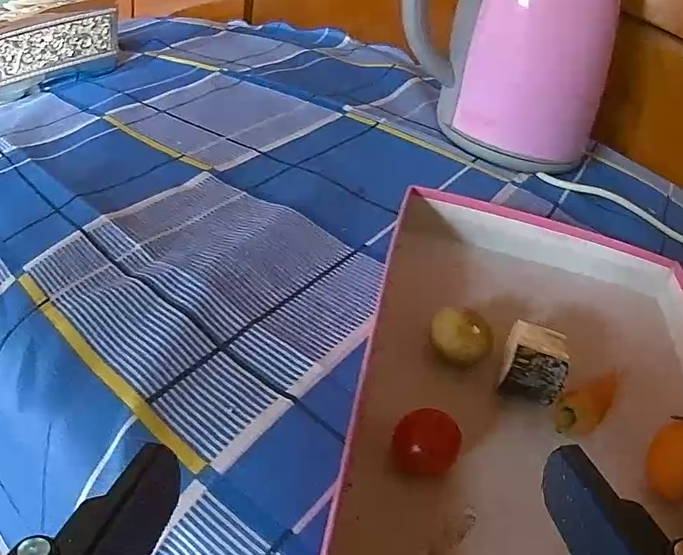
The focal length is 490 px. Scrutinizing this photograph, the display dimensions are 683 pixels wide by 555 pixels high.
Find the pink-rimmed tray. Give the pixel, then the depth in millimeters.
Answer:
(529, 226), 276 millimeters

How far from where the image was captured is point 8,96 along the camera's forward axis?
17.23 inches

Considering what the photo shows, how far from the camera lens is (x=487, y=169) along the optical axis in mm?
380

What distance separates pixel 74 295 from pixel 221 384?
0.325 ft

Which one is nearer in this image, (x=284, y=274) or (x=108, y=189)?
(x=284, y=274)

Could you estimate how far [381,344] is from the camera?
0.705ft

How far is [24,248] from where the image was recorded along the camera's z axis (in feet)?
0.82

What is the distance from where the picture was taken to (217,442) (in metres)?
0.17

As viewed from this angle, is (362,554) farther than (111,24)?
No

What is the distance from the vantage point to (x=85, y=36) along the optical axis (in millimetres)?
467

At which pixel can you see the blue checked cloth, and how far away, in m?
(176, 200), 0.303 m

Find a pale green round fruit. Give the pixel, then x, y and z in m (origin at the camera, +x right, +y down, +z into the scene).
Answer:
(460, 337), at (0.051, 0.026, 0.203)

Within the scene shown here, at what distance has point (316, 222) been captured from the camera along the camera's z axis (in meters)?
0.30

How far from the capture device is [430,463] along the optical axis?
16.1 cm

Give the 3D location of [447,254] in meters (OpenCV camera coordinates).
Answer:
(0.061, -0.014, 0.277)

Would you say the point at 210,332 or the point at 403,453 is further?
the point at 210,332

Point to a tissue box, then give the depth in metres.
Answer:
[46,45], 0.437 metres

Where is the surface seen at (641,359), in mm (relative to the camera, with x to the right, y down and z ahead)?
(166, 43, 231)

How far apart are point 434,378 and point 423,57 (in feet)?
0.91

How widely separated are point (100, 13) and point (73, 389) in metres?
0.48

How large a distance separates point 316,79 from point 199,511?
46.7 cm
